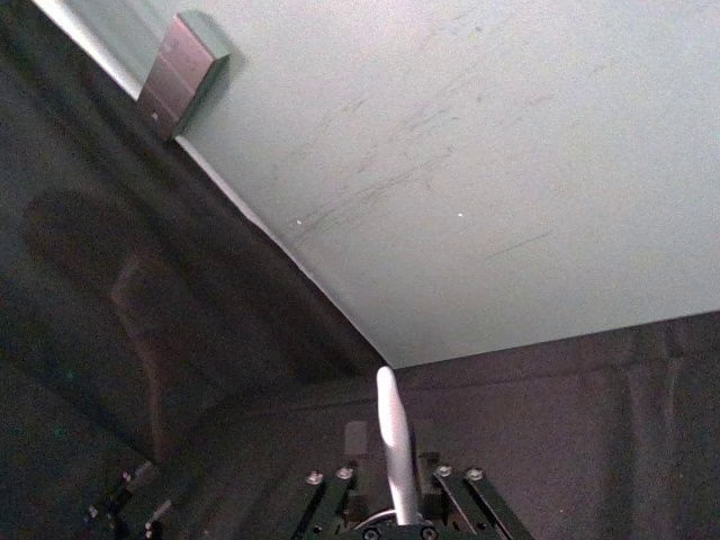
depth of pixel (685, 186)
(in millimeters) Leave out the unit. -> 554
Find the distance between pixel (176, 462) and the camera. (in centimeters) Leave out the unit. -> 84.0
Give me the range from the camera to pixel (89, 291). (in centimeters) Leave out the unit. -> 85.7
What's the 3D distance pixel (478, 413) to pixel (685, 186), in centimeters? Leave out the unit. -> 41.7
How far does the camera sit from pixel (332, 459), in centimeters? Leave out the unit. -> 48.8
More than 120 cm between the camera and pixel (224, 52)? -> No.
